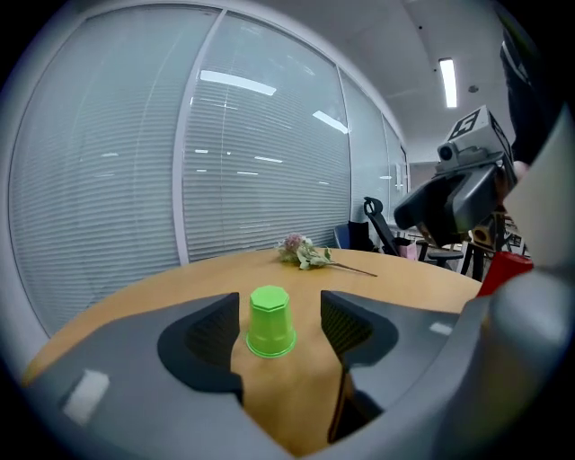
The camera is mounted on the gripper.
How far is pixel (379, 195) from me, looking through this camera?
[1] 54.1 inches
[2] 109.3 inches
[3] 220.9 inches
1
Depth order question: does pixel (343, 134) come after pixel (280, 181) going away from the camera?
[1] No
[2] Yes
2
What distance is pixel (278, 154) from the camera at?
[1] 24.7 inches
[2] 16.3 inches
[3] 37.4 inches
1
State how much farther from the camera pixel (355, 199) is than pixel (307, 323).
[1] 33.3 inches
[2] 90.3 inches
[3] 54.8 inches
1
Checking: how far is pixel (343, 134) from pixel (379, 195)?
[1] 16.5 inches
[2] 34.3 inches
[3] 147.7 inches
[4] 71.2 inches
2
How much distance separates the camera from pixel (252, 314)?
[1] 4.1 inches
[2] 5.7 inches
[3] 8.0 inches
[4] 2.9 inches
2
